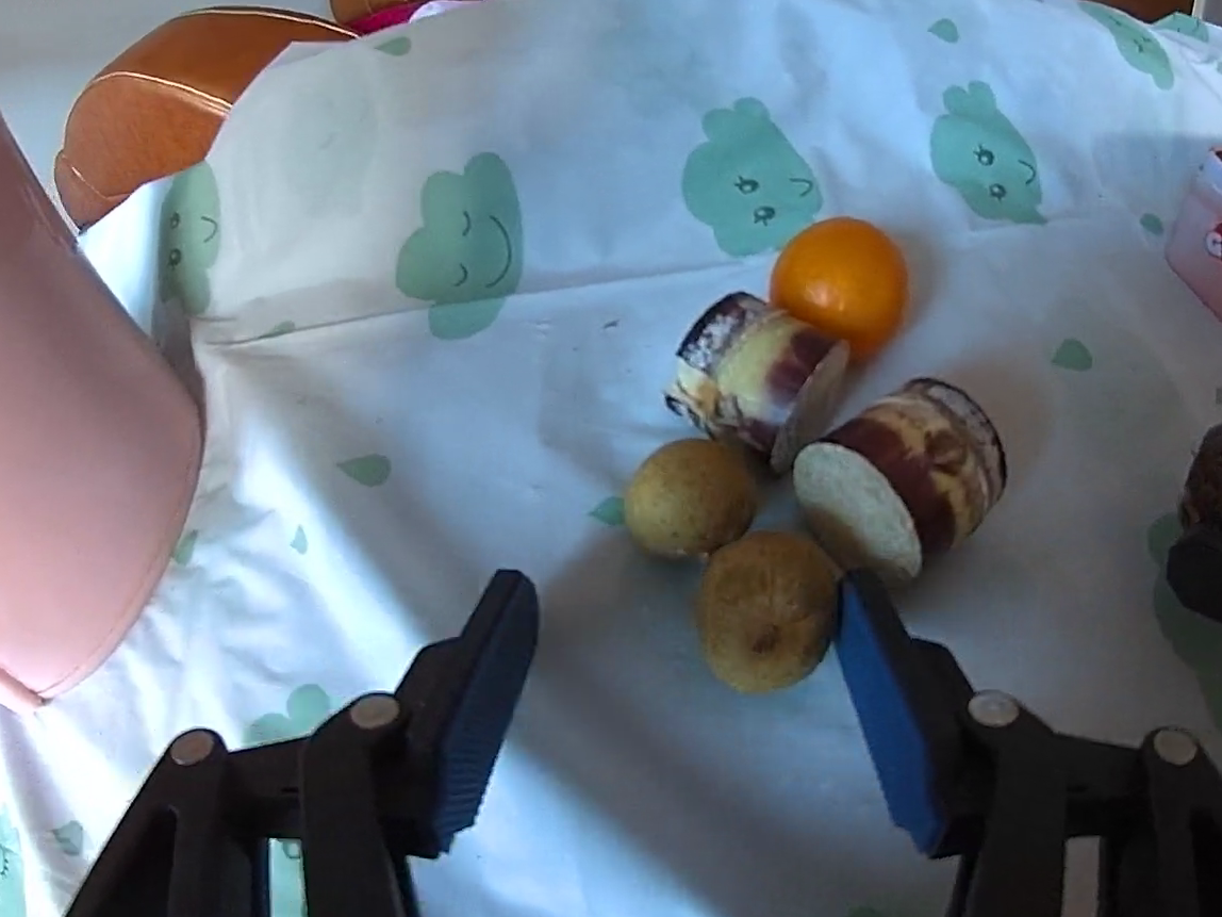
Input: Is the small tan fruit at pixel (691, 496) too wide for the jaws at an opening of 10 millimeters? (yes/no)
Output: yes
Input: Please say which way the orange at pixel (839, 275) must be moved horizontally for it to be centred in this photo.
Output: left
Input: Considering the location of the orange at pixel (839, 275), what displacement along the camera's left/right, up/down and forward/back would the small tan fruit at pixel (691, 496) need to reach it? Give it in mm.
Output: right by 36 millimeters / up by 49 millimeters / forward by 29 millimeters
